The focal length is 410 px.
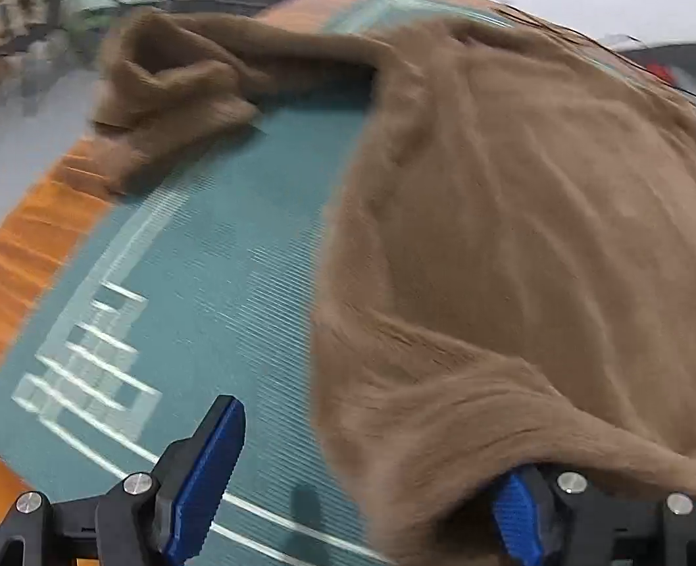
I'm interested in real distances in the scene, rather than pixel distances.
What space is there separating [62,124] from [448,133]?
2100mm

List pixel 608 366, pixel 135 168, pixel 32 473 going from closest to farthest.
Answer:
pixel 32 473 < pixel 608 366 < pixel 135 168

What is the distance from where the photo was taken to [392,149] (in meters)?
0.255

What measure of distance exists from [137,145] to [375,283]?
188 millimetres

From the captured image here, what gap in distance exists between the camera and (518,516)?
0.070 metres

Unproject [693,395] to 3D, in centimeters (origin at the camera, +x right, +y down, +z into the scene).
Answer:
(20.9, 6.6, 17.2)

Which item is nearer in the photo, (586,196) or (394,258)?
(394,258)

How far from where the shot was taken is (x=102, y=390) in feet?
0.547

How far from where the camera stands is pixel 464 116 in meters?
0.290

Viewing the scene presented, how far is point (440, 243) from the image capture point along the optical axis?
221 mm

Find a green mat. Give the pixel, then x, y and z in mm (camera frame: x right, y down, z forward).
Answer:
(218, 244), at (-74, -22, 223)

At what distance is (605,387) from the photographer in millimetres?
176

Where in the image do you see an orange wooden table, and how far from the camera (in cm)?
(8, 270), 20.5 cm

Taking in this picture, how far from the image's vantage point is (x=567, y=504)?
0.208 feet

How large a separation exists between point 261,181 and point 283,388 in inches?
5.53

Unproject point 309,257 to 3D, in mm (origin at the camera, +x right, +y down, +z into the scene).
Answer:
(-21, -14, 222)

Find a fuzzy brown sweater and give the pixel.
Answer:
(560, 244)

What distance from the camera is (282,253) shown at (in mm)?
222

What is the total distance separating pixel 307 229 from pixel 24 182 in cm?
182.0

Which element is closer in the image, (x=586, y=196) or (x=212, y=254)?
(x=212, y=254)
